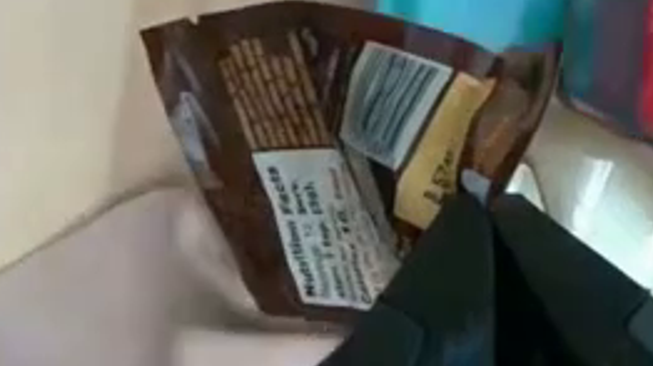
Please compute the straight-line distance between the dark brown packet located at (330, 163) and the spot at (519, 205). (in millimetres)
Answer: 58
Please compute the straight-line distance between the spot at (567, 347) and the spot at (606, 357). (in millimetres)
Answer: 4
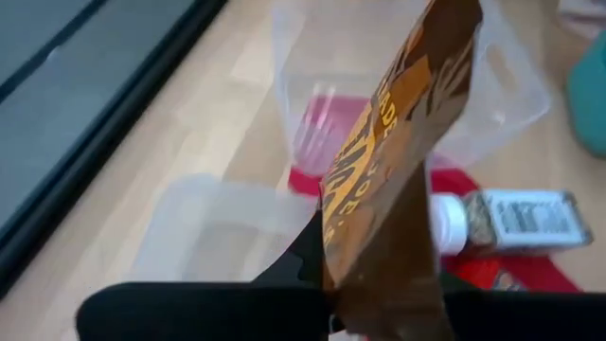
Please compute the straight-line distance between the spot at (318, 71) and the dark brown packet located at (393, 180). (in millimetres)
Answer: 289
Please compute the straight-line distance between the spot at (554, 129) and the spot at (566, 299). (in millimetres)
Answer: 365
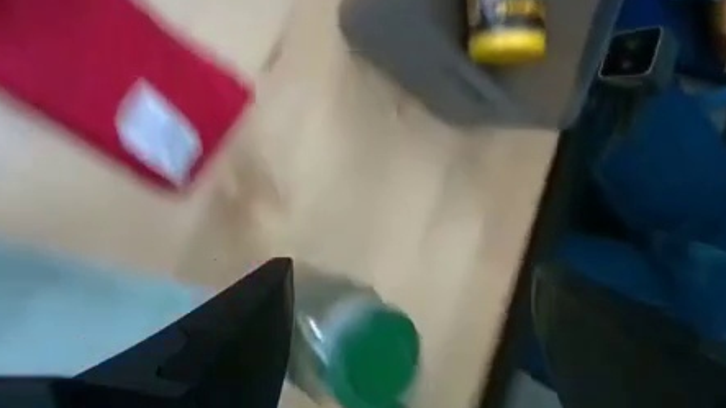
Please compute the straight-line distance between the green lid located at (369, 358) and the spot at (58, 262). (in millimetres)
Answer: 157
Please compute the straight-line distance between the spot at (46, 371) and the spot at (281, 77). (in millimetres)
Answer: 194
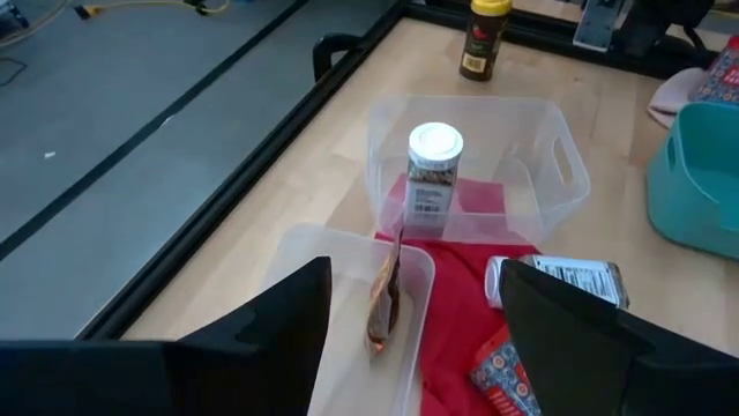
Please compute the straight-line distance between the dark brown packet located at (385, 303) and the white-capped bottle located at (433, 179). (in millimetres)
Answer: 112
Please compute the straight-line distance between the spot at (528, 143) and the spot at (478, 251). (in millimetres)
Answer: 160
